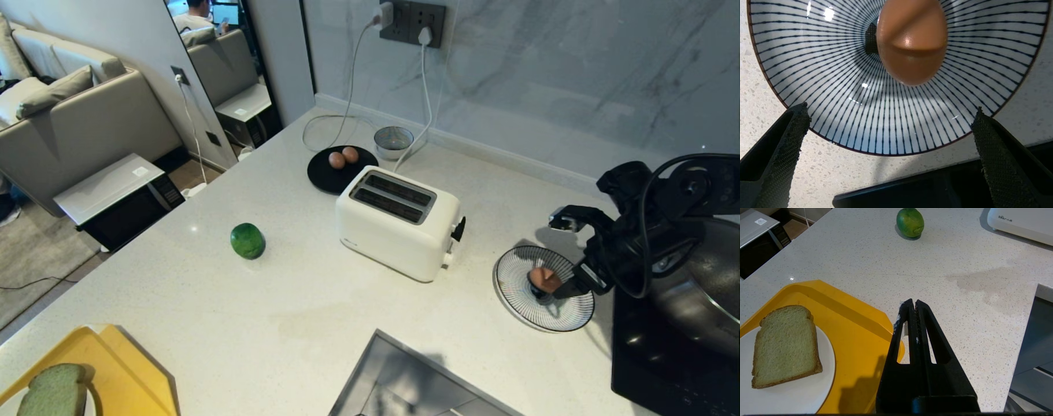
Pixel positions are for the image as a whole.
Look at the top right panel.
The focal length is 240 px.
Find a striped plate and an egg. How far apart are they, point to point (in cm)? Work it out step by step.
Striped plate: at (808, 61), depth ~ 18.2 cm
Egg: at (912, 39), depth ~ 13.4 cm
Offset in the image plane ~ 7.0 cm
Depth offset = 18.2 - 13.4 = 4.8 cm
Total distance = sqrt(offset in the image plane**2 + depth offset**2) = sqrt(7.0**2 + 4.8**2) = 8.5 cm
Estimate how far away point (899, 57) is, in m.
0.141
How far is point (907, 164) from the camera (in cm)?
24.6
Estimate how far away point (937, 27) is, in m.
0.131
